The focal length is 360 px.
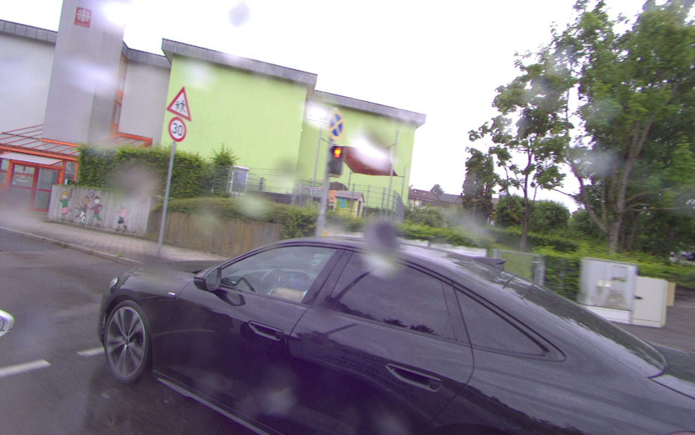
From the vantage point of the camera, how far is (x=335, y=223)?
387 inches

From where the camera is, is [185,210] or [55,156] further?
[55,156]

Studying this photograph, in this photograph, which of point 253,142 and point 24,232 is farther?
point 253,142

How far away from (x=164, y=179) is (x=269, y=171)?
429 inches

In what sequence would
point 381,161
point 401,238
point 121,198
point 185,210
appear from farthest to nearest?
point 381,161 > point 121,198 > point 185,210 > point 401,238

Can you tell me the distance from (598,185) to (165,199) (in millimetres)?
20263

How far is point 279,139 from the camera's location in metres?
24.2

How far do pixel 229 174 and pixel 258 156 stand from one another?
10111mm

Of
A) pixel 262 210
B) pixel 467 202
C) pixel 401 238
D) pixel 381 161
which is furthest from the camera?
pixel 467 202

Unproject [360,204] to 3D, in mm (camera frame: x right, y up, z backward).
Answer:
(506, 959, -15661)

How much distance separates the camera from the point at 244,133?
2371cm

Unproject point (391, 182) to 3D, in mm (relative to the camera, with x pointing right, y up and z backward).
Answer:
(3394, 3450, -28783)

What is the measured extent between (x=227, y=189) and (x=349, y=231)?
6950 millimetres

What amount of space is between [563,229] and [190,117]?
1186 inches

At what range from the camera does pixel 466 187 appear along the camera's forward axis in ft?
116

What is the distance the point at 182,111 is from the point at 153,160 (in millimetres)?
5837

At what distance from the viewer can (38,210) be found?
59.1 ft

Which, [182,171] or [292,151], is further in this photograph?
[292,151]

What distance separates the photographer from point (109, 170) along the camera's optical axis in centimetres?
1427

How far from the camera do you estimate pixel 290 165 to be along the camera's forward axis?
79.9 feet

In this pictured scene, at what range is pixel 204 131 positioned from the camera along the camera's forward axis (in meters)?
23.1

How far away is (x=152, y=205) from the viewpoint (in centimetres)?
1236

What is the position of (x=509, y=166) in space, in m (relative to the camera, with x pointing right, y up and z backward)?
(9.55, 3.50, -21.31)
